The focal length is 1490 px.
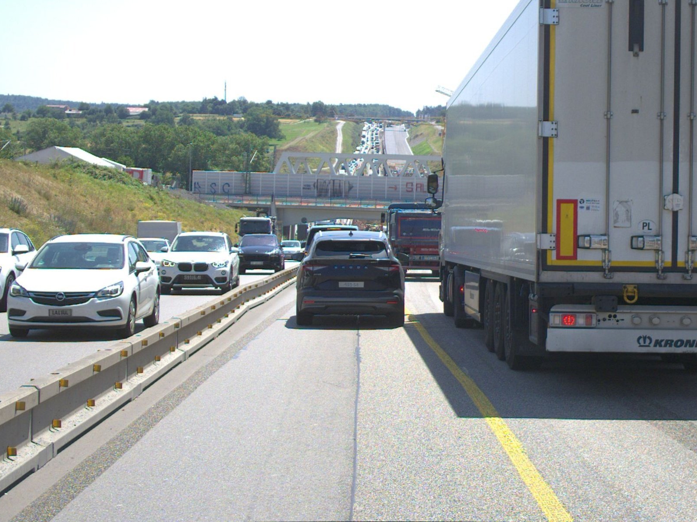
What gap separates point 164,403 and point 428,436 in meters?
3.12

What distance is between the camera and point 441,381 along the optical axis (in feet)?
50.8

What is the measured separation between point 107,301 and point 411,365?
5.95 meters

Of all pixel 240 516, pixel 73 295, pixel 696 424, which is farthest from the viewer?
pixel 73 295

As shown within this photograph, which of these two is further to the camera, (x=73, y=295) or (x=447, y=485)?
(x=73, y=295)

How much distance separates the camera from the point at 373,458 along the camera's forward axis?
10.1 metres

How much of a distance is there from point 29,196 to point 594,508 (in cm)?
6954

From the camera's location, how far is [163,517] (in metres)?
8.02

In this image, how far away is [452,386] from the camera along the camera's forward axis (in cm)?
1497

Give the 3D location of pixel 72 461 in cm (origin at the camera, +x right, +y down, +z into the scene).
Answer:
(-182, 131, 987)

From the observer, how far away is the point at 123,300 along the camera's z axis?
2170 centimetres

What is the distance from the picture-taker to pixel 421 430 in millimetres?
11756

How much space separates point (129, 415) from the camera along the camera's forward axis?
12513 millimetres

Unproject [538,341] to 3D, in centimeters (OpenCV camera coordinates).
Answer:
(204, 86, 1605)

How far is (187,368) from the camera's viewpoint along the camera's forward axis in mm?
16719

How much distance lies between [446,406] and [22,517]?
19.2 ft

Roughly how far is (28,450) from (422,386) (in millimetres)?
6451

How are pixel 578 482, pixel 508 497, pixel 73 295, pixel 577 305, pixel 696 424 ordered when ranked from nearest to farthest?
pixel 508 497 → pixel 578 482 → pixel 696 424 → pixel 577 305 → pixel 73 295

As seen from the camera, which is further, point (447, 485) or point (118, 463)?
point (118, 463)

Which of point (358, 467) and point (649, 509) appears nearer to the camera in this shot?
point (649, 509)

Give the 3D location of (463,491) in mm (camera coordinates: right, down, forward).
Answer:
(680, 1358, 8842)

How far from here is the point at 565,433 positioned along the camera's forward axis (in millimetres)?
11464

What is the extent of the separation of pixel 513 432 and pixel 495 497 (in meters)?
2.91
